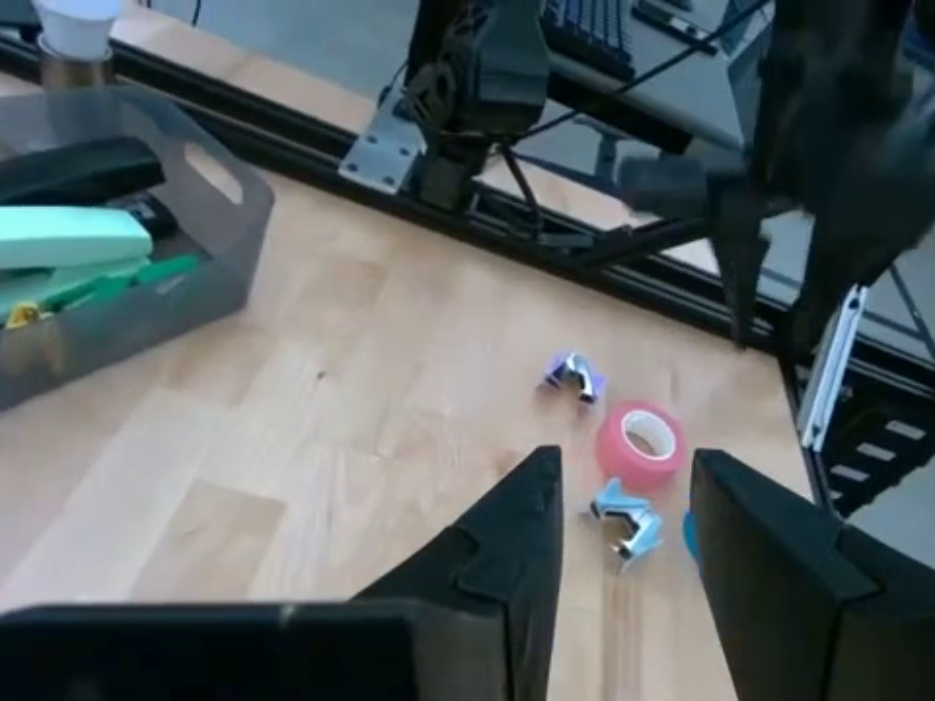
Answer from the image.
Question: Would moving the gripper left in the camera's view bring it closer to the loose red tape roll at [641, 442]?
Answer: no

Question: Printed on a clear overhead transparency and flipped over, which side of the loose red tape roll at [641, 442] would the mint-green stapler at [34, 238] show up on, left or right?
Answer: right

